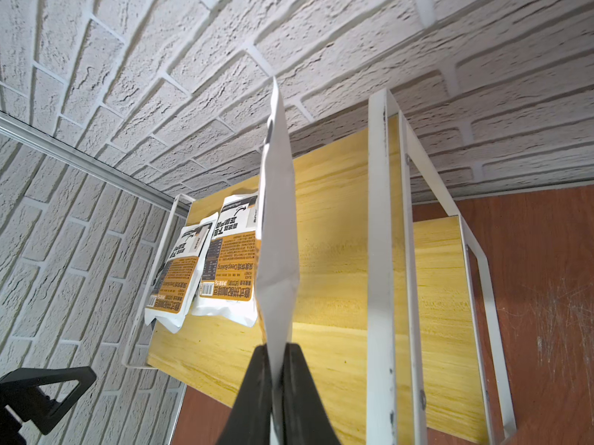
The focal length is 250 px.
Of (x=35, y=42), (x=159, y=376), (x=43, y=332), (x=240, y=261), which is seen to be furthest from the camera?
(x=159, y=376)

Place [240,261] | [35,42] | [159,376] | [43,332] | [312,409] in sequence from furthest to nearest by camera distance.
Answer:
[159,376] > [43,332] > [35,42] > [240,261] > [312,409]

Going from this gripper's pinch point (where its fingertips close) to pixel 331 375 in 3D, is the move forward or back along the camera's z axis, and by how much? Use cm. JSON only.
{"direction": "forward", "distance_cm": 4.9}

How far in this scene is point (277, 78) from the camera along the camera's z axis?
12.57 inches

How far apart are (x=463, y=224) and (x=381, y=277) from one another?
0.240 meters

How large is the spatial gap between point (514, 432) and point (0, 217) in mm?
994

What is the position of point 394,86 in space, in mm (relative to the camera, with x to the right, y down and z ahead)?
(114, -151, 303)

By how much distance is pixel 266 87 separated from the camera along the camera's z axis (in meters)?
0.337

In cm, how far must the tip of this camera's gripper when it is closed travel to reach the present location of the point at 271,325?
1.9

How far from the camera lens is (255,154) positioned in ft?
1.596

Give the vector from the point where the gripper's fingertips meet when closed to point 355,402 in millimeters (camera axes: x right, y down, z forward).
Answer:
(36, 37, 37)

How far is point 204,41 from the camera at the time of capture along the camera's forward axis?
288 mm

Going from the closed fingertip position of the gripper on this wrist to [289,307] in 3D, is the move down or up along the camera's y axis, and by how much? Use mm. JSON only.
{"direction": "up", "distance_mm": 20}

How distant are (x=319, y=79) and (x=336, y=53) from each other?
0.128ft

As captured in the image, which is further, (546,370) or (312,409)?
(546,370)

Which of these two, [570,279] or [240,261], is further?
[570,279]

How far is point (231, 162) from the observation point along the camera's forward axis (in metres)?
0.534

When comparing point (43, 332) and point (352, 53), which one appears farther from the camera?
point (43, 332)

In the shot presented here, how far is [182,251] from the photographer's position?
28.2 centimetres

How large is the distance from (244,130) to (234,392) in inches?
14.42

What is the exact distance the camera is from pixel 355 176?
187mm

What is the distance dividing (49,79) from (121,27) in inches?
9.05

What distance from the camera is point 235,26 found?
26.7cm

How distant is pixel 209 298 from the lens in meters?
0.225

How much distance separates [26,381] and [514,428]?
0.543m

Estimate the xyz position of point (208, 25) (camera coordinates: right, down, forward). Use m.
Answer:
(-0.100, -0.207, 0.270)

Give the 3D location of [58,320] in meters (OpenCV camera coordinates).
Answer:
(-0.599, 0.230, 0.586)
